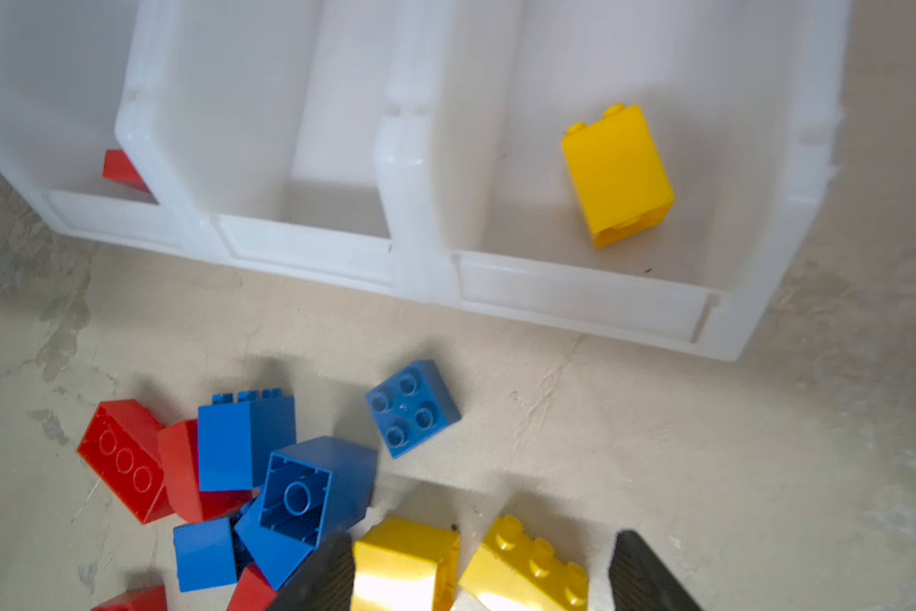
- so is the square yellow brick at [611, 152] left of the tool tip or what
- No
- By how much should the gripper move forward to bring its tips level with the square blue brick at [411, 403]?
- 10 cm
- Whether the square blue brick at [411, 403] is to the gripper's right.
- No
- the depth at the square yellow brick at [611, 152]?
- 17 cm
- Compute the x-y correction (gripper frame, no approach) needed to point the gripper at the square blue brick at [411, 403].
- 3 cm to the left; 4 cm down
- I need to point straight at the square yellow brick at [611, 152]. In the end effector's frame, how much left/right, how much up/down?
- 5 cm to the right; 6 cm up
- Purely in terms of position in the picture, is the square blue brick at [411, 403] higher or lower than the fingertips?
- Higher
